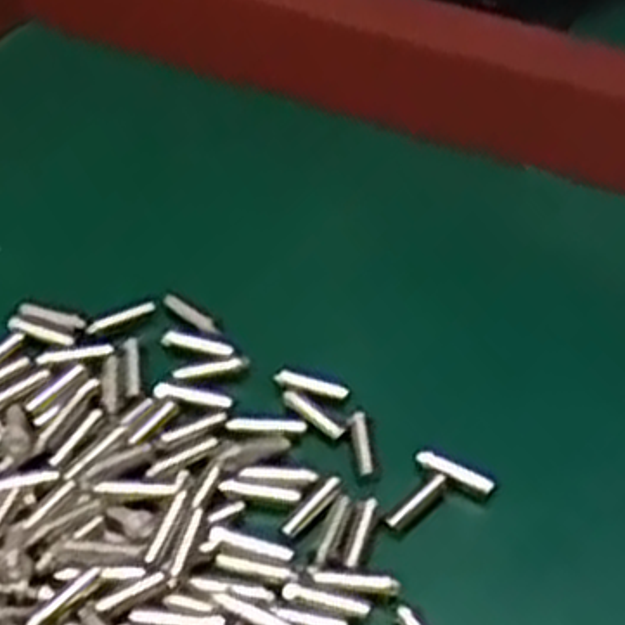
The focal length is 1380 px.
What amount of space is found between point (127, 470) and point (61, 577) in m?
0.037

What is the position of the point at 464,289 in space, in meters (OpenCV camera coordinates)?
(0.056, -0.008, 0.505)

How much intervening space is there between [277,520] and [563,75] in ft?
0.555

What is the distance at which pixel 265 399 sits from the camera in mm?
380

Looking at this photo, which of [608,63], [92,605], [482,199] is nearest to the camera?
[92,605]

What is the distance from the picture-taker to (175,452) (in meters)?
0.366

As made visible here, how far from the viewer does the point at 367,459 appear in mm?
367

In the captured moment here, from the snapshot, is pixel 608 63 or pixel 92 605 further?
pixel 608 63

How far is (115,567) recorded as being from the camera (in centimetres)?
33.4

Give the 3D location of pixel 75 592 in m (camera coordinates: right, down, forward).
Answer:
(-0.056, 0.066, 0.329)

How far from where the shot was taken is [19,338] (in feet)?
1.296

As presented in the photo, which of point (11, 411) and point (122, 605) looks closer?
point (122, 605)

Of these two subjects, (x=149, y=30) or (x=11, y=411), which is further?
(x=149, y=30)

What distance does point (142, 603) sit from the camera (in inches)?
12.96

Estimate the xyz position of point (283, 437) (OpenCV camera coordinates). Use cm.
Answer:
(-0.8, 3.3, 37.0)

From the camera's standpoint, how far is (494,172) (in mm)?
461

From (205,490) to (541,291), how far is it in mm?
177

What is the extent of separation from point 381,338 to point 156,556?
218 mm

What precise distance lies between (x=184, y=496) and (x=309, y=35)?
0.178 metres

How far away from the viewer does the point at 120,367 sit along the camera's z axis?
1.270 feet

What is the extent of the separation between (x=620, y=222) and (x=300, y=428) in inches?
5.57

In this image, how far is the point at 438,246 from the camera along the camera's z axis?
1.634ft

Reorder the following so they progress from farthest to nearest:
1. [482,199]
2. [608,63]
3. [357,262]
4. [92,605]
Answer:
[357,262]
[482,199]
[608,63]
[92,605]
